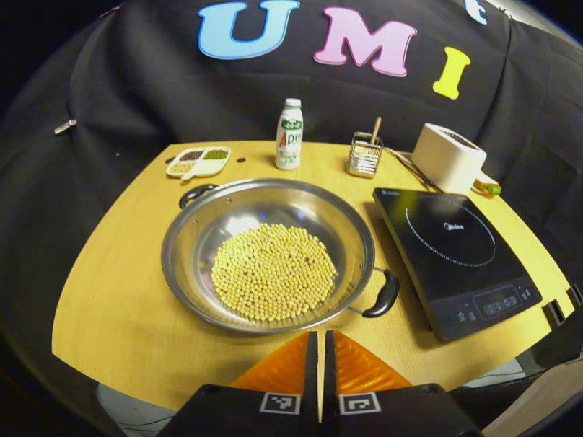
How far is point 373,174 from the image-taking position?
0.563 m

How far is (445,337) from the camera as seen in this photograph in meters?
0.187

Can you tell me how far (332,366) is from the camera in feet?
0.306

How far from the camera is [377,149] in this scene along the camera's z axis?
0.527 meters

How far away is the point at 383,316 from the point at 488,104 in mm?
1180

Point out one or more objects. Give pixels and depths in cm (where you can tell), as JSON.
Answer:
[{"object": "wooden table", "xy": [112, 303]}, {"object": "induction cooktop", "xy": [454, 259], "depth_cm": 28.5}]

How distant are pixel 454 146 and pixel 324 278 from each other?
50.0 cm

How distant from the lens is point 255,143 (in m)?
0.728

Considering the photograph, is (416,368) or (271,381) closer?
(271,381)

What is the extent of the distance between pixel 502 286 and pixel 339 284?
10.65 inches

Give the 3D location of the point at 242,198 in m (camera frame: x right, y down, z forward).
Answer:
(-0.077, -0.036, 0.359)

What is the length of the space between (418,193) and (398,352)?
0.356m

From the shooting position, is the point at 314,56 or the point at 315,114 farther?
the point at 315,114

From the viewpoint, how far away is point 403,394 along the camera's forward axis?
5.6 cm

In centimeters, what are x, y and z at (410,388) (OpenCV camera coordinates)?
(4.5, 7.8, 5.9)

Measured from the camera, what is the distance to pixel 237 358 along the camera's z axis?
0.705ft

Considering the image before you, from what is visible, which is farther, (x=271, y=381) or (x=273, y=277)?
(x=273, y=277)

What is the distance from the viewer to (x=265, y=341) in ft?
0.771
